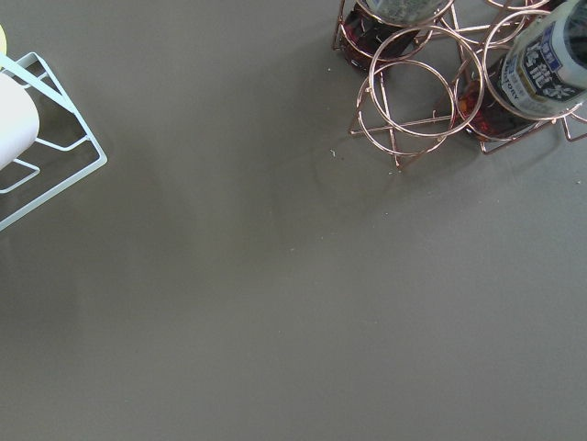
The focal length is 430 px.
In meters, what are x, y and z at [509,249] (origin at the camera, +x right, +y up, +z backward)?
(0.214, -0.026, -0.423)

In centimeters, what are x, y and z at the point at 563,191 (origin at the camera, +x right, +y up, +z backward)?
(27.1, 3.2, -42.8)

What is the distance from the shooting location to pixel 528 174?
1.408 ft

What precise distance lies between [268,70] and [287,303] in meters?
0.235

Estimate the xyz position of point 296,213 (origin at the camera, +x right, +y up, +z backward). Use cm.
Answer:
(0.3, 0.9, -42.3)

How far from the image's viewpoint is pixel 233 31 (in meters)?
0.436

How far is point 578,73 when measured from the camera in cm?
25.7

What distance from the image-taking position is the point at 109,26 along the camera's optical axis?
1.426 ft

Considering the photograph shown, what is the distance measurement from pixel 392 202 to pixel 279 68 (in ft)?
0.581

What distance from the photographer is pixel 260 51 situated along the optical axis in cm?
43.5

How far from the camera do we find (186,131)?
1.403ft

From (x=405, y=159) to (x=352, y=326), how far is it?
174 millimetres

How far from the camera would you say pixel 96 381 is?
408 mm

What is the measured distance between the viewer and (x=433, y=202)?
1.397 ft

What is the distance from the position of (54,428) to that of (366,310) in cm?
31.9

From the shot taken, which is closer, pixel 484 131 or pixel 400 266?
pixel 484 131

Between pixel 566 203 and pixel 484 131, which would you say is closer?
pixel 484 131

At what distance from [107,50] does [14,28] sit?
0.100 meters

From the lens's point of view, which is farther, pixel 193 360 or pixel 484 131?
pixel 193 360

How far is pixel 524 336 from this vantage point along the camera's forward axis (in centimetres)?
41.7

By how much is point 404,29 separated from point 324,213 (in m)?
0.179
